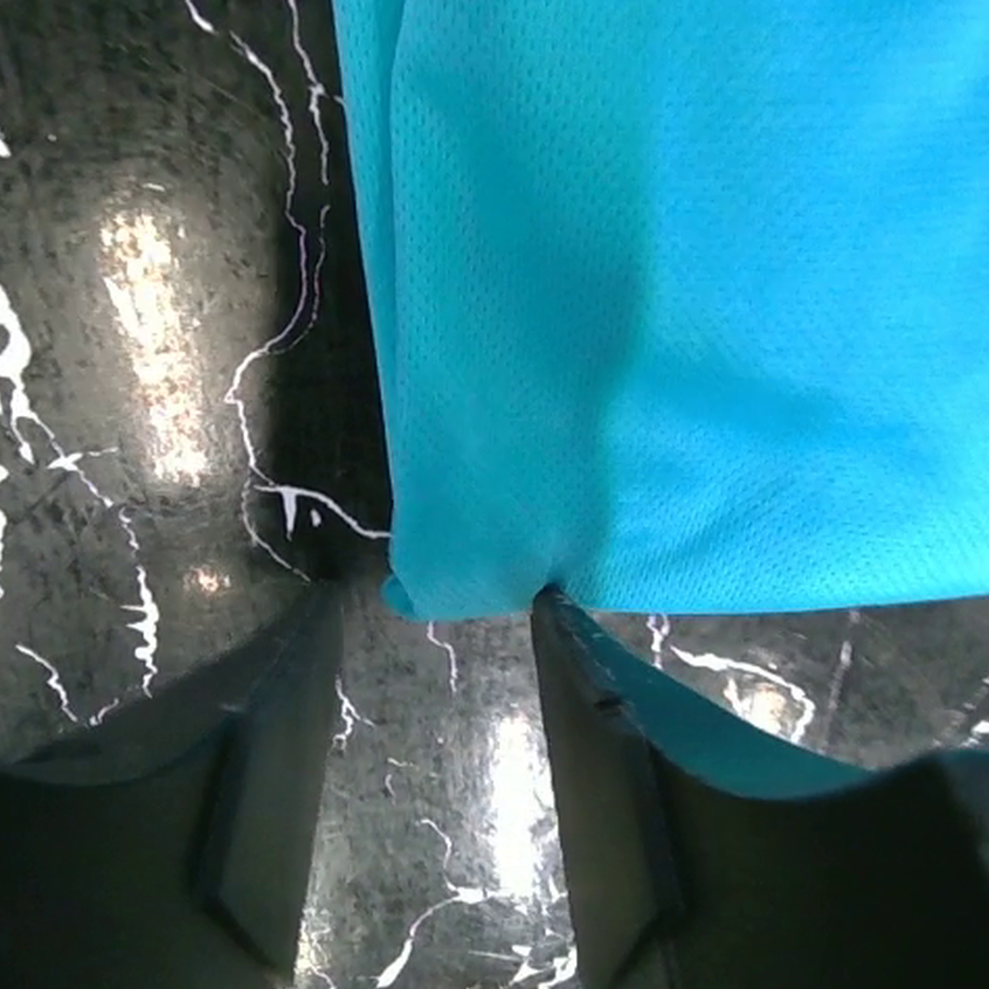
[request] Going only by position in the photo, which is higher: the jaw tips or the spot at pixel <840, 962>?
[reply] In the photo, the jaw tips appear higher than the spot at pixel <840, 962>.
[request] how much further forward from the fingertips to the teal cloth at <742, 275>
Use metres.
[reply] Something like 0.021 metres.
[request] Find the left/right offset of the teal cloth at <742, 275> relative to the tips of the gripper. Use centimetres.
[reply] About 4.5 centimetres to the right, I think.
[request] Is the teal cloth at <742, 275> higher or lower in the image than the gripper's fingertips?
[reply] The teal cloth at <742, 275> is higher in the image.
